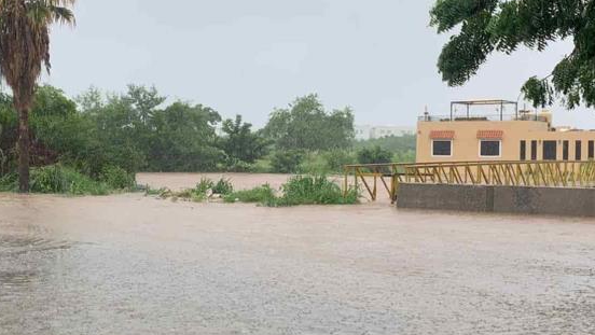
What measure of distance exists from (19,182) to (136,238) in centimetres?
1608

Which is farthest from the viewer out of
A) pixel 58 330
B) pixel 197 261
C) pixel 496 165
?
pixel 496 165

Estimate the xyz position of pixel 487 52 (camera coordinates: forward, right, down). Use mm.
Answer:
(7958, 1851, -1121)

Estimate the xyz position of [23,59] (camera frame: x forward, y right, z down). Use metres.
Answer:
(28.12, -9.36, -3.68)

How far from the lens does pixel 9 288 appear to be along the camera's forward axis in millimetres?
10144

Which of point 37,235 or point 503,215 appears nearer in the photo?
point 37,235

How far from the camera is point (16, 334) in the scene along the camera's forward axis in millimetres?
7581

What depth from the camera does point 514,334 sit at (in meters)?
7.83

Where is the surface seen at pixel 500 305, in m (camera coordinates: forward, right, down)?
(9.32, 2.32, 1.58)

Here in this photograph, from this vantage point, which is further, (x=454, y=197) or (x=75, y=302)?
(x=454, y=197)

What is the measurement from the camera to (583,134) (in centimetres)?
5806

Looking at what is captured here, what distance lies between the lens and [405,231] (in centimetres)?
1792

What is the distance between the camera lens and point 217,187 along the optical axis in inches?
1151

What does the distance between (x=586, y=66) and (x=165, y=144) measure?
164 ft

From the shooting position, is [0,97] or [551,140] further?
[551,140]

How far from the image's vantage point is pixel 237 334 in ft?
25.5

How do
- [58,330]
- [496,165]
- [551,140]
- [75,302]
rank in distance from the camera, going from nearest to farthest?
[58,330], [75,302], [496,165], [551,140]

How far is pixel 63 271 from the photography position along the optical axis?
1157 centimetres

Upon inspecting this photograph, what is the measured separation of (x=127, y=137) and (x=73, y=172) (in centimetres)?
2243

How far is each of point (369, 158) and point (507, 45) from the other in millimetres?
59140

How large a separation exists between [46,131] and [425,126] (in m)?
34.9

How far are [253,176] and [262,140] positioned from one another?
837cm

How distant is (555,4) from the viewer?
7.42 metres
